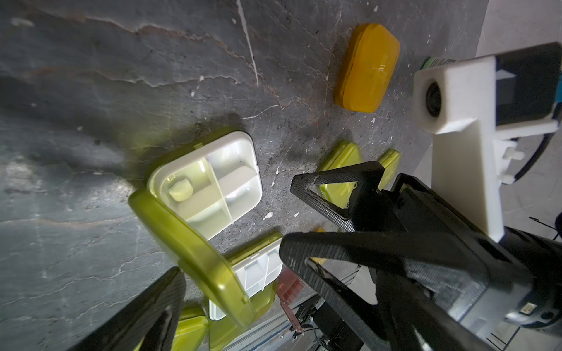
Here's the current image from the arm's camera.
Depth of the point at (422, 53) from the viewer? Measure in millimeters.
294 mm
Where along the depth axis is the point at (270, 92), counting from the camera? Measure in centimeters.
14 cm
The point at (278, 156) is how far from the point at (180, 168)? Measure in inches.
4 in
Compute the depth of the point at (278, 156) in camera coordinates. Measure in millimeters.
180 mm
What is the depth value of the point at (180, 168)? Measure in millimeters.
106 mm
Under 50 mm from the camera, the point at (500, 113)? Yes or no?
no
